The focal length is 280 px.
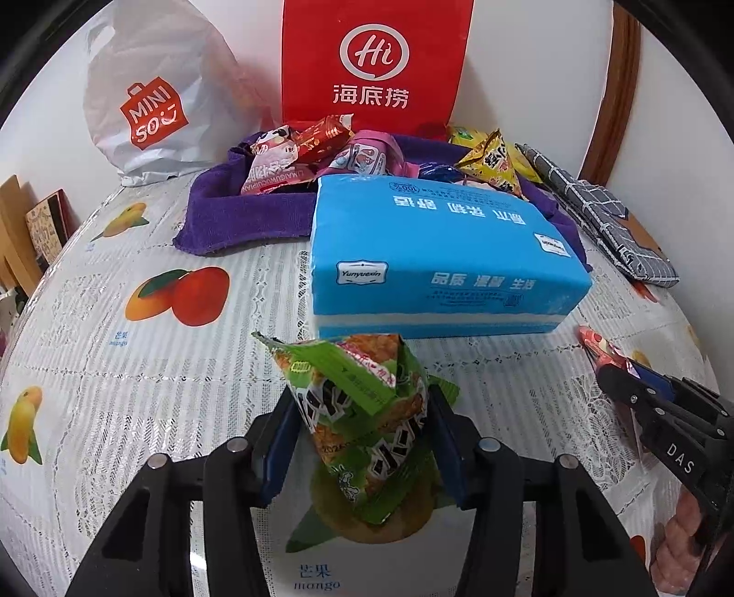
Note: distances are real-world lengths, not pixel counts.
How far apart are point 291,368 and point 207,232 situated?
0.464 feet

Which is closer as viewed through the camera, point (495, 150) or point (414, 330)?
point (414, 330)

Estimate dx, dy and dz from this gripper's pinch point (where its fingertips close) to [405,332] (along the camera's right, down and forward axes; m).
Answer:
(0.023, -0.028, 0.014)

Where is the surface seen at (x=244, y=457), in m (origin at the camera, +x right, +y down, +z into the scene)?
(-0.034, 0.040, 0.070)

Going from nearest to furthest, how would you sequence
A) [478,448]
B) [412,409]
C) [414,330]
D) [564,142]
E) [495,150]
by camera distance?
[478,448], [412,409], [414,330], [495,150], [564,142]

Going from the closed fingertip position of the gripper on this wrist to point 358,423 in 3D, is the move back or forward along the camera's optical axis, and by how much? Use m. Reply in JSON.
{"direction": "back", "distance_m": 0.045}

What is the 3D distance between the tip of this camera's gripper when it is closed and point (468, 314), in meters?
0.07

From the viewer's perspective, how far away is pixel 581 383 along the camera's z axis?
0.461 ft

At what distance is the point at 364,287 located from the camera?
0.371 feet

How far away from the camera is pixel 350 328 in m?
0.14

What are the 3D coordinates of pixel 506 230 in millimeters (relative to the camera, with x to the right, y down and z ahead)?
(74, -46, 127)

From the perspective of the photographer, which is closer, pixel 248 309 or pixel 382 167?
pixel 248 309

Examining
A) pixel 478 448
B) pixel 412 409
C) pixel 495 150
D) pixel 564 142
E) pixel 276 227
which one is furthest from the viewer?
pixel 564 142

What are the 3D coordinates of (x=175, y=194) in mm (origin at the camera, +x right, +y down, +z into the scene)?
(-215, -142, 248)

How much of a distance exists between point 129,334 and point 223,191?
0.14m

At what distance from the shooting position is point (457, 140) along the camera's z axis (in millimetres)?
338

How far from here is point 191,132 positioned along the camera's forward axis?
242mm

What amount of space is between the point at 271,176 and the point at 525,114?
0.53 metres

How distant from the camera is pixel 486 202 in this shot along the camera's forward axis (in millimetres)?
143

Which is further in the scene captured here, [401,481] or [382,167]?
[382,167]

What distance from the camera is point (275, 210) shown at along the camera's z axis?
0.17m

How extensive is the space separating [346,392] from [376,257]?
0.172 feet

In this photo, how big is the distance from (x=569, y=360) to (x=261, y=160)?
283mm

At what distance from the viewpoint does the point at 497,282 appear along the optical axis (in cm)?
11.7

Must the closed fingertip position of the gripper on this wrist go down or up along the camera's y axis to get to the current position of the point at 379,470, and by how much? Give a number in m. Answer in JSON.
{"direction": "down", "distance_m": 0.018}

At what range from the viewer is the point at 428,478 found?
10.2 cm

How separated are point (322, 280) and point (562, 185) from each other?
41.8 centimetres
